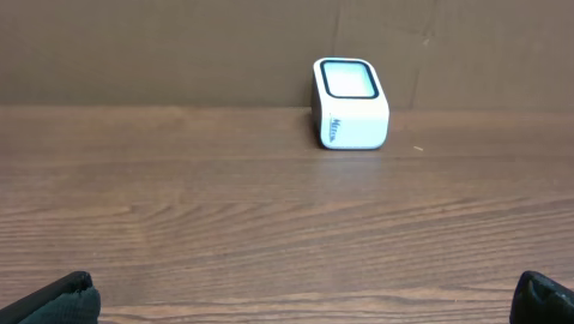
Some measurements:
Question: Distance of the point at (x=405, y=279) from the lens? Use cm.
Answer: 33 cm

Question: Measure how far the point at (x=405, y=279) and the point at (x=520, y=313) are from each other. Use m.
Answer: 0.26 m

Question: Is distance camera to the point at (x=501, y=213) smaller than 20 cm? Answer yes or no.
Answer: no

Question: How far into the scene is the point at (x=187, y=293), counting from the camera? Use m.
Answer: 0.30 m

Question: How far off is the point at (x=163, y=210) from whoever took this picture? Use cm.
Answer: 38 cm

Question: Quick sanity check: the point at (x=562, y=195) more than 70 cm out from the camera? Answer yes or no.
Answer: no

